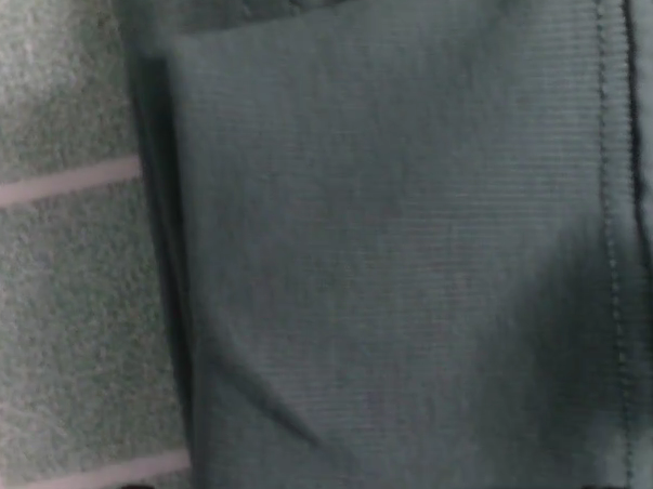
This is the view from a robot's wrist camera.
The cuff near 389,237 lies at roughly 4.7 inches from the camera.
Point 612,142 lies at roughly 4.7 inches from the camera.
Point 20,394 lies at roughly 5.2 inches from the camera.
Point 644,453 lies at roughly 4.6 inches from the camera.
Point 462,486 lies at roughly 4.7 inches from the camera.
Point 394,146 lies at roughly 4.7 inches from the camera.
